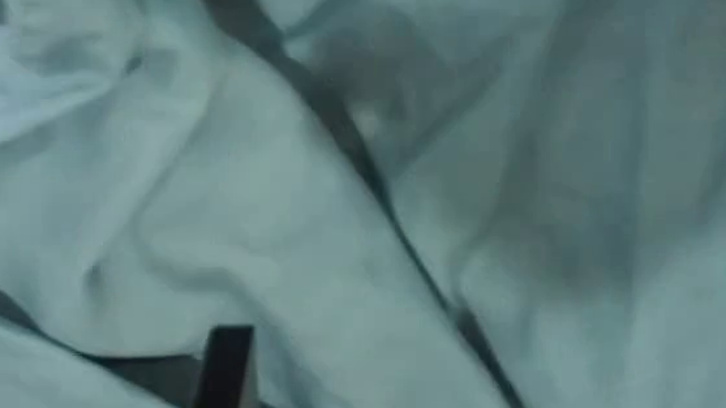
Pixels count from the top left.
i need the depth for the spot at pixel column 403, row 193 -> 0.309 meters
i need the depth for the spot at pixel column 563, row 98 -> 0.288 meters
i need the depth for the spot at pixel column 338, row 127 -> 0.303 meters
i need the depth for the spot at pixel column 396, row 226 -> 0.315 meters
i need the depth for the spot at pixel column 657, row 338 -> 0.314 meters
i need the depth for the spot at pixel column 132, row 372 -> 0.320 meters
